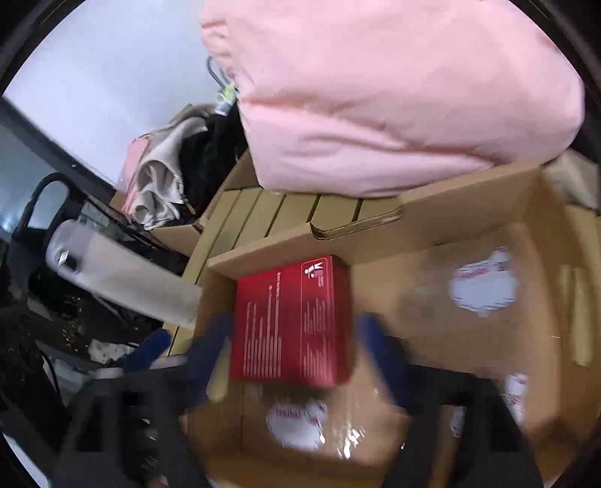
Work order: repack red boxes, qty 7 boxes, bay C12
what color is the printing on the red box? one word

White

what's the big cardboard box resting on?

It's resting on a slatted wooden surface.

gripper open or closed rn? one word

Open

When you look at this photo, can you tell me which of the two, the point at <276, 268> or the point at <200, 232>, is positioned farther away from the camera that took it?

point at <200, 232>

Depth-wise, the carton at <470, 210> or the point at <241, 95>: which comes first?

carton at <470, 210>

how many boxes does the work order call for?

7 boxes

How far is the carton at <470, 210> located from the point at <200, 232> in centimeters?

43.0

